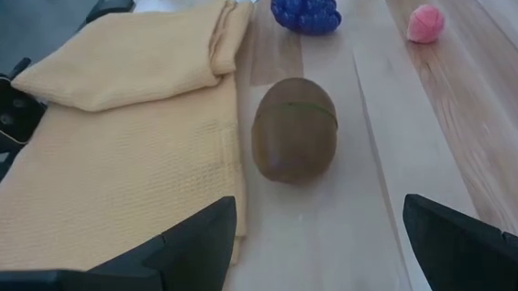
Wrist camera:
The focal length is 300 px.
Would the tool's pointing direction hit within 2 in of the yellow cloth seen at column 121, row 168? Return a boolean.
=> false
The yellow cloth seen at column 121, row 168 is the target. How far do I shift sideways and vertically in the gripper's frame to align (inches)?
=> Shift 5.2 in to the left and 1.1 in down.
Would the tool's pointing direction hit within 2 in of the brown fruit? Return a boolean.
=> true
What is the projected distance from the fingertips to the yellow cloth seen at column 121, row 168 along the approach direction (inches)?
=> It's 3.9 in.
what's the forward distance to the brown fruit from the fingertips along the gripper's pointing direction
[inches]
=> Approx. 2.4 in.
